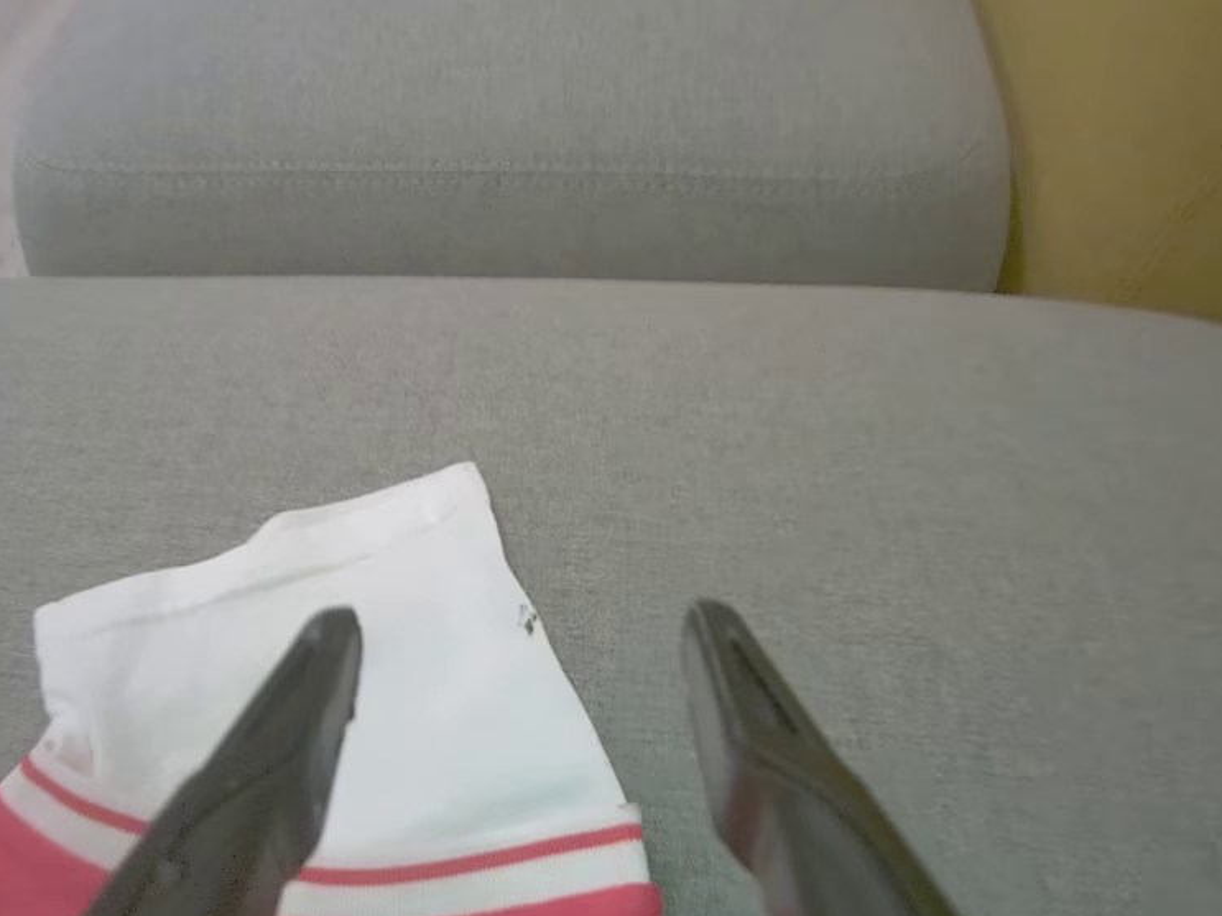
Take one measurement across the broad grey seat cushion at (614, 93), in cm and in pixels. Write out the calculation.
Physical size ≈ 51.6 cm
Opposite edges: (35, 84), (995, 99)
Size in the image = √((995 - 35)² + (99 - 84)²) = 960 px
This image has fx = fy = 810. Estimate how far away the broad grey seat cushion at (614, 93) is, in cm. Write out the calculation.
Depth = focal length · physical size / size in the image = 810 · 51.6 / 960 = 43.5 cm
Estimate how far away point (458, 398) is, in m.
0.270
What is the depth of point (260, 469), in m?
0.256
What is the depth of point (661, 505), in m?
0.241
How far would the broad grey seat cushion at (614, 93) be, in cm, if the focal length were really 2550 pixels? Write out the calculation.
Depth = focal length · physical size / size in the image = 2550 · 51.6 / 960 = 137.1 cm
